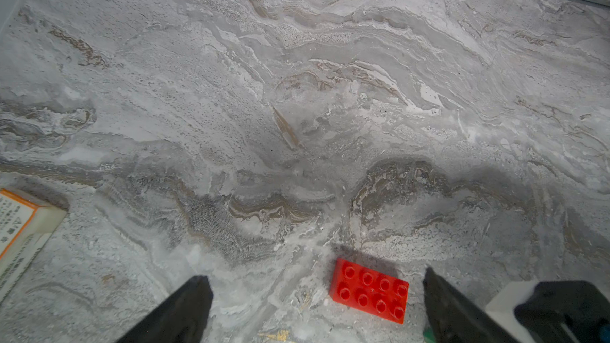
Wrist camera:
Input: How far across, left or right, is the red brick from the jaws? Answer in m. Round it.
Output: right 0.05
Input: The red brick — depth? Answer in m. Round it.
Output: 0.20
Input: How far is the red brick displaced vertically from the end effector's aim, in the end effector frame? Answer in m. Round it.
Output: down 0.09
